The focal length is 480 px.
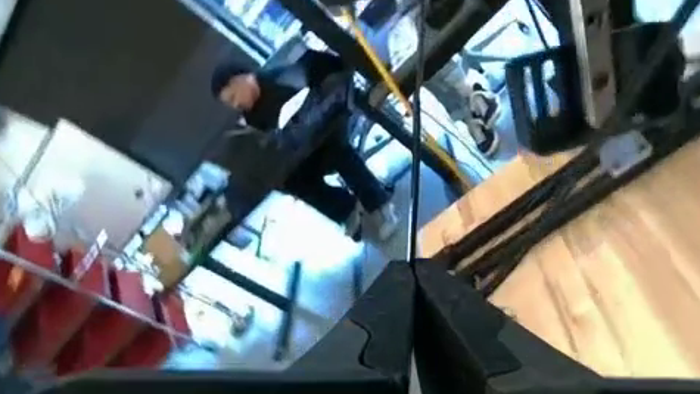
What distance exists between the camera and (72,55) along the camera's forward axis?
10.693 feet

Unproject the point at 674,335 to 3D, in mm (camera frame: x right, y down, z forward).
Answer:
(302, 129, 428)

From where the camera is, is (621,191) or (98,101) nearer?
(621,191)

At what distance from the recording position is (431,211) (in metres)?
2.323

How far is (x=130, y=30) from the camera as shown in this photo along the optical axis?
322.3 cm

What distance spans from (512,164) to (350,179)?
189.9 cm

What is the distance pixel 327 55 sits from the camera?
221.5 centimetres

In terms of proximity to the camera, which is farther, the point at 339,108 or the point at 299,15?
the point at 339,108

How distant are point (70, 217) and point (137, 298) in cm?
75.0

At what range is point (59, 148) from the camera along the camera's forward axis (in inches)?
133.30

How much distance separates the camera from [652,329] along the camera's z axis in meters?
0.446

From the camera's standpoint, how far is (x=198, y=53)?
3326 mm

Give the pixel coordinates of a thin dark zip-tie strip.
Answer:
(416,104)

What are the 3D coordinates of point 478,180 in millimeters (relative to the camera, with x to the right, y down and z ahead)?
(594, -74, 2186)

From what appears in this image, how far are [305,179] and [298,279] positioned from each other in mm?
806

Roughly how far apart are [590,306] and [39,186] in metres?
3.770

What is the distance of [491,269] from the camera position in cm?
65.7

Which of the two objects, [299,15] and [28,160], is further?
[28,160]
